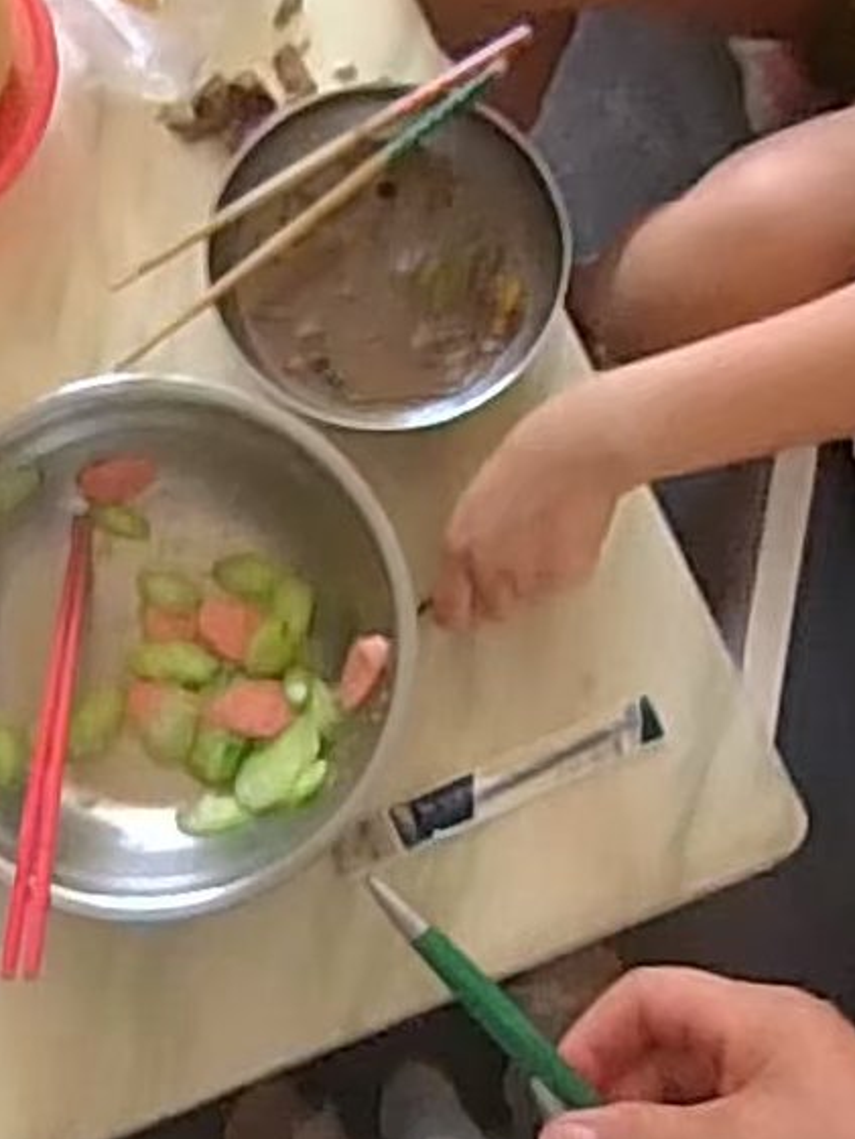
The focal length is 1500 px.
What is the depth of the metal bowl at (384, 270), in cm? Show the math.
Opposite edges: (202, 253), (573, 253)
Physical size parallel to the image plane ≈ 18.4 cm
Size in the image = 573 - 202 = 371 px
Distance = focal length · physical size / size in the image = 1500 · 18.4 / 371 = 74.4 cm
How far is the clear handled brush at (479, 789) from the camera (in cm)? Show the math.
Opposite edges: (339, 857), (660, 719)
Physical size parallel to the image plane ≈ 17.3 cm
Size in the image = √((660 - 339)² + (857 - 719)²) = 349 px
Distance = focal length · physical size / size in the image = 1500 · 17.3 / 349 = 74.4 cm
